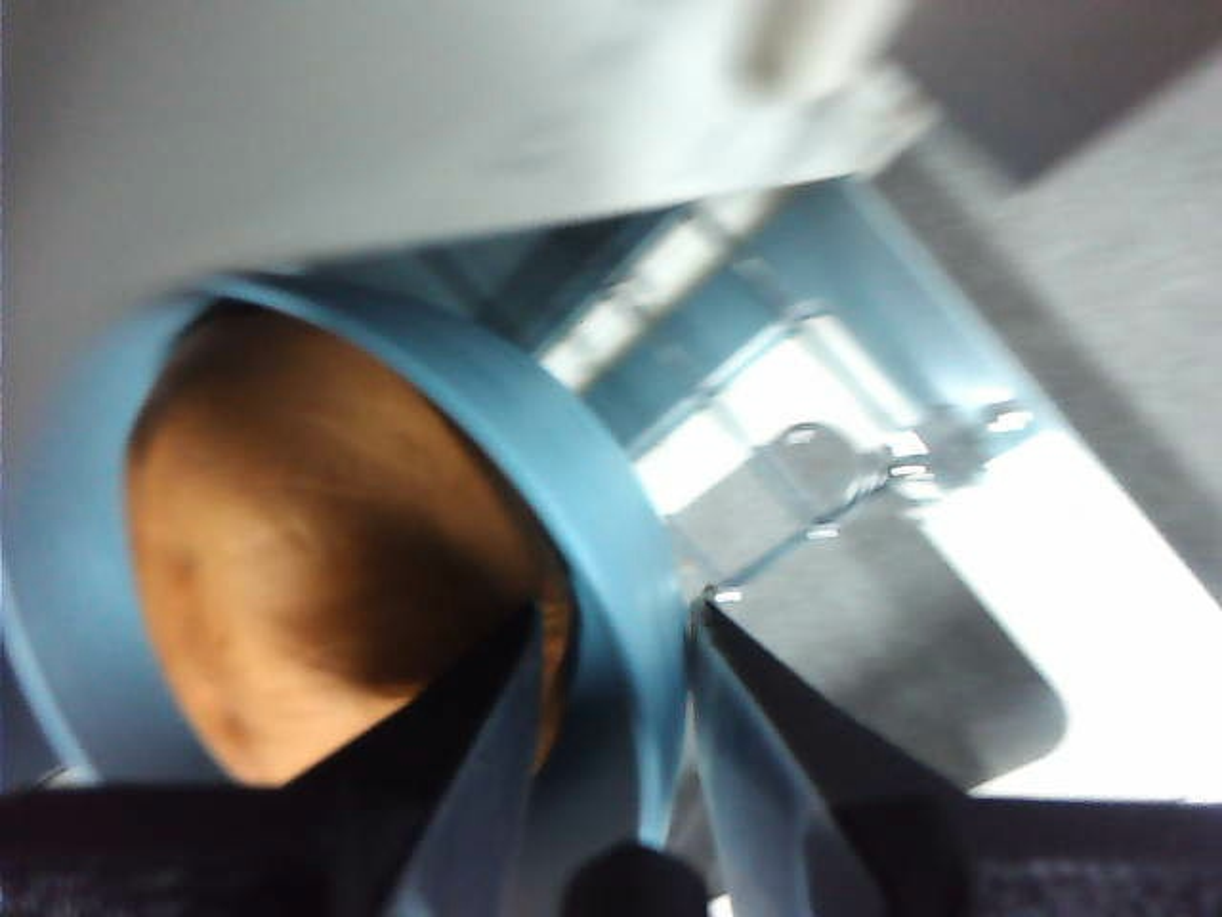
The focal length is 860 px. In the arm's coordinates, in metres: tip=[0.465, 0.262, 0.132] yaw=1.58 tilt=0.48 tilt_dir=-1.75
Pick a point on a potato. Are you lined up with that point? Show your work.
Potato: at (327, 556)
Going straight down, the gripper lands at: (625, 622)
Gap right in the picture ≈ -0.035 m
Gap up in the picture ≈ 0.014 m
Picture right, in the arm's axes = (cos(yaw), sin(yaw)) = (cos(1.58), sin(1.58)) = (-0.009, 1.000)
Picture up, in the arm's axes = (-sin(yaw), cos(yaw)) = (-1.000, -0.009)
Move = gap right × picture right + gap up × picture up = -0.035 × (-0.009, 1.000) + 0.014 × (-1.000, -0.009) = (-0.014, -0.035) m
New position = tip + move = (0.465, 0.262) + (-0.014, -0.035) = (0.451, 0.227) m
Length of the move = √((-0.014)² + (-0.035)²) = 0.038 m
Lined up (within 0.02 m)? 0.038 ≥ 0.02, so no
